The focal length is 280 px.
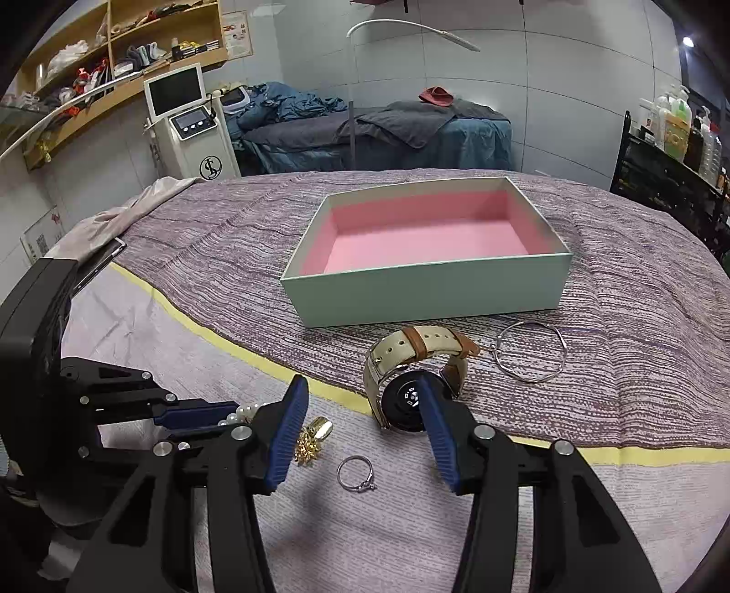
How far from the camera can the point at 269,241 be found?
33.6 cm

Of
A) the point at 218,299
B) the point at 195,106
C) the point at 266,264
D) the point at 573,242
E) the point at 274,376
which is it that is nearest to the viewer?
the point at 274,376

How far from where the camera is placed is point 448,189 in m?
0.264

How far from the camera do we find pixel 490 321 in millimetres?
182

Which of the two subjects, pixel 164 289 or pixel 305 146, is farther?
pixel 305 146

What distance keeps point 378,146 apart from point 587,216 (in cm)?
72.1

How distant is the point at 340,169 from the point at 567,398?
110.3 cm

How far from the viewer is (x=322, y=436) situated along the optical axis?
0.475ft

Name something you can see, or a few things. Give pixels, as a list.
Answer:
- watch (411, 379)

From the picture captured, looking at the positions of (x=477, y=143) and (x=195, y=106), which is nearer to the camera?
(x=477, y=143)

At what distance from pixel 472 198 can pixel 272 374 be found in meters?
0.255

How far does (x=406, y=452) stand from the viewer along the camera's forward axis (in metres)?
0.130

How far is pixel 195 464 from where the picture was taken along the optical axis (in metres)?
0.065

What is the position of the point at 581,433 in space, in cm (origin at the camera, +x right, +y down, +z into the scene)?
(12.0, 7.0, 10.8)

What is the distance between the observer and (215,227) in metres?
0.388

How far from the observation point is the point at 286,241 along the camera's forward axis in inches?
13.14

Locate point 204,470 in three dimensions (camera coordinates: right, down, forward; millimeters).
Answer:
(-48, 49, 63)

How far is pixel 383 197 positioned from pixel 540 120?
119.9 cm
